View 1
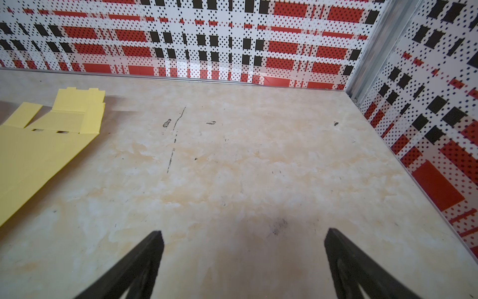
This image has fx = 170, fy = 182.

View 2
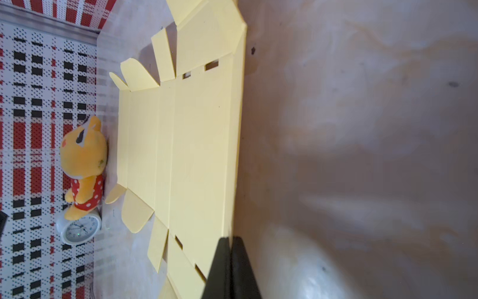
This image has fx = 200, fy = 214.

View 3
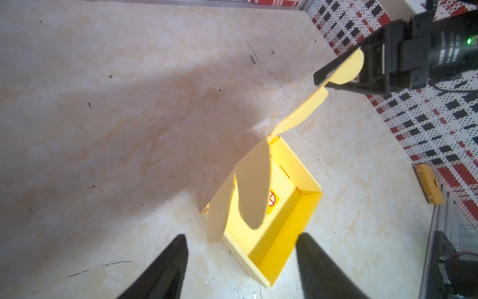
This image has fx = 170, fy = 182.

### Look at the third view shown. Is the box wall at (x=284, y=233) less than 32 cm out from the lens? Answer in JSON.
{"result": true}

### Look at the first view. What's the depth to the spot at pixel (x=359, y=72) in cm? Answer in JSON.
{"result_cm": 40.3}

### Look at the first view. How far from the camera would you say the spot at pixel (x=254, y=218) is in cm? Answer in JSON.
{"result_cm": 18.9}

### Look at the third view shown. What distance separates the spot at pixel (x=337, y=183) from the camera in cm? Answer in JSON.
{"result_cm": 34.6}

